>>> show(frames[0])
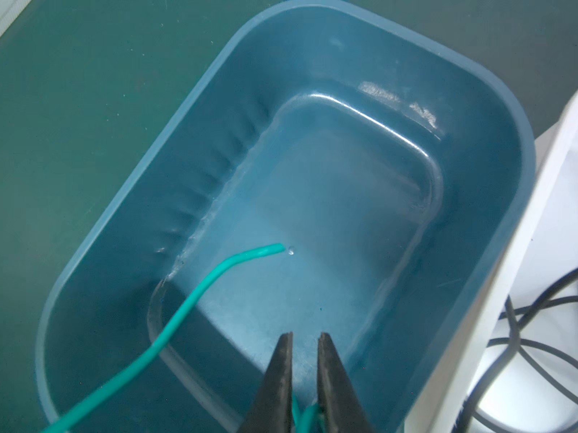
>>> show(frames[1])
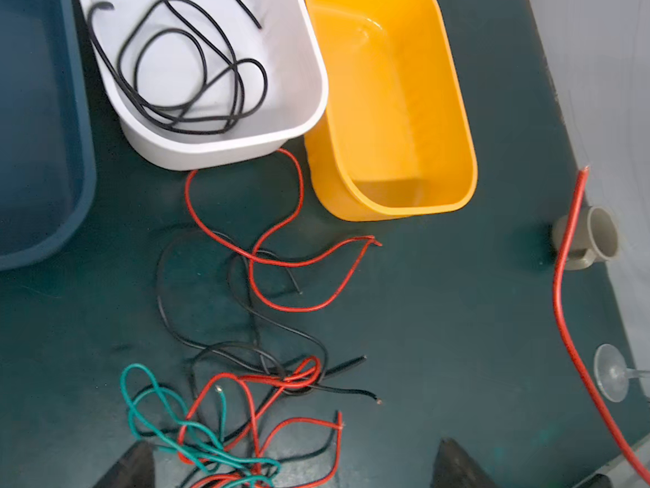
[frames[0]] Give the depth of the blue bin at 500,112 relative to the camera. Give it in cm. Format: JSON {"estimate_cm": 10.3}
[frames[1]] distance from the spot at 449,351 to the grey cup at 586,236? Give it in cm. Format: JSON {"estimate_cm": 23.0}
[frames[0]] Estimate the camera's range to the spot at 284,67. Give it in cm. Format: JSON {"estimate_cm": 16.0}
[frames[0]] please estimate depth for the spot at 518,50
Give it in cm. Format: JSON {"estimate_cm": 16.2}
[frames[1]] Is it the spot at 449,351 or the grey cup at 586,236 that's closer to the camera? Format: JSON {"estimate": "spot at 449,351"}
